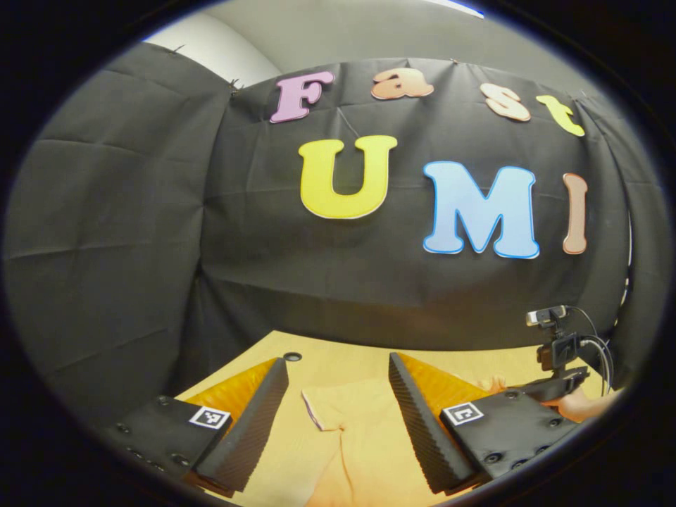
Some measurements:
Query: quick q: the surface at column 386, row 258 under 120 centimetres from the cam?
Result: yes
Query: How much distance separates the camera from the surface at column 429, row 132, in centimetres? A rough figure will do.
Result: Depth: 64 centimetres.
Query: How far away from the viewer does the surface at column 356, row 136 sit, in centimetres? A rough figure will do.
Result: About 75 centimetres.
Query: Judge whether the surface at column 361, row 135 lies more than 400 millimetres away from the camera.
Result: yes
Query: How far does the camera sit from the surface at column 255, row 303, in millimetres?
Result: About 840 millimetres from the camera.
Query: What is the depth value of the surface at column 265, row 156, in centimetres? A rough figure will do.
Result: That's 86 centimetres.
